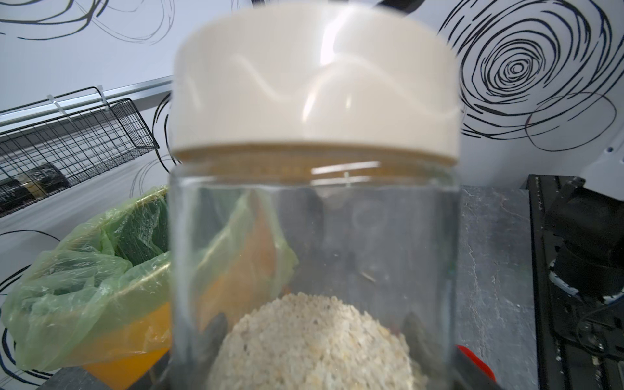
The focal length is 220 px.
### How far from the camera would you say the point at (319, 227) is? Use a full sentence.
The point at (319, 227) has a depth from the camera of 8.0 centimeters.

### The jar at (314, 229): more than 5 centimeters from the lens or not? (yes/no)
Yes

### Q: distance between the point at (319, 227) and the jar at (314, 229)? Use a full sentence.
Taking depth into account, the point at (319, 227) and the jar at (314, 229) are 0.2 centimeters apart.

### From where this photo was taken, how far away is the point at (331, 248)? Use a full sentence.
Relative to the camera, the point at (331, 248) sits at a depth of 8.5 centimeters.

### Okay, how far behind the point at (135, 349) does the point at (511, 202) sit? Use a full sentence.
The point at (511, 202) sits deeper in the scene than the point at (135, 349), by 31.6 centimeters.

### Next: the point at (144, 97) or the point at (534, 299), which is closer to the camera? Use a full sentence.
Between the point at (534, 299) and the point at (144, 97), the nearer to the camera turns out to be the point at (534, 299).

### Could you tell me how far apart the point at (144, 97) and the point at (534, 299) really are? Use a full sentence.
The point at (144, 97) and the point at (534, 299) sit about 83.5 centimeters from each other.

